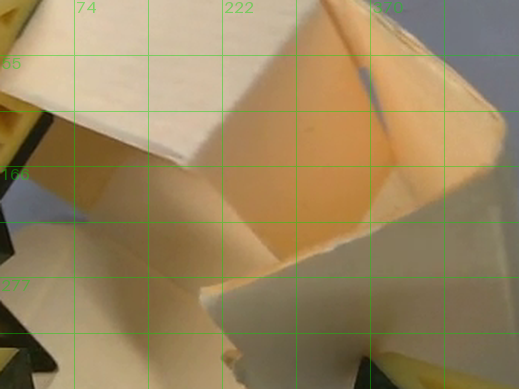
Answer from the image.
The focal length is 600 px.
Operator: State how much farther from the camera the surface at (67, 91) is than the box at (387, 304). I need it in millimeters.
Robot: Something like 35 mm.
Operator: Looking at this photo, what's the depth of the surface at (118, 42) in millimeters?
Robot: It's 121 mm away.
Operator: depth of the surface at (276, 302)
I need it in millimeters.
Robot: Depth: 84 mm.
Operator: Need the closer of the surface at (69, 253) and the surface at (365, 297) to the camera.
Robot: It looks like the surface at (365, 297) is nearer.
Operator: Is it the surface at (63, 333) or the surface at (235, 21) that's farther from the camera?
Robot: The surface at (63, 333) is more distant.
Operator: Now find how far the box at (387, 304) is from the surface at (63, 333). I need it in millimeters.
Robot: I get 187 mm.
